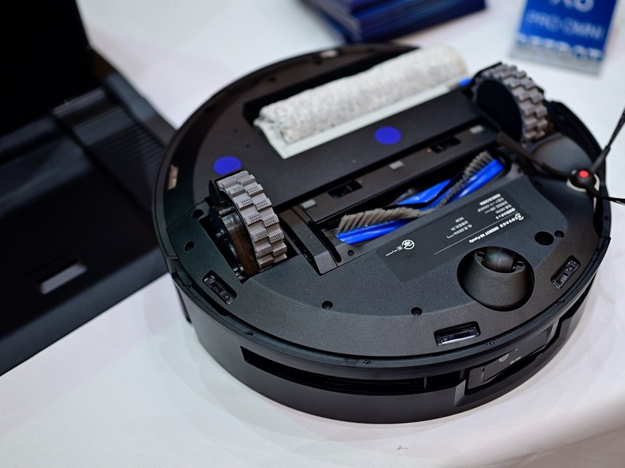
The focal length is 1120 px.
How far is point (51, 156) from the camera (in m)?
0.993
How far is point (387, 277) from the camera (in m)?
0.796
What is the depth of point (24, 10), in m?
0.956
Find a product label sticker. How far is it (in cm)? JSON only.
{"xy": [450, 236], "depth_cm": 82.1}
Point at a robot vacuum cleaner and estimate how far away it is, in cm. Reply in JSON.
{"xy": [383, 229], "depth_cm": 84.3}
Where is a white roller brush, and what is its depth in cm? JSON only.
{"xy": [359, 98], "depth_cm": 92.0}
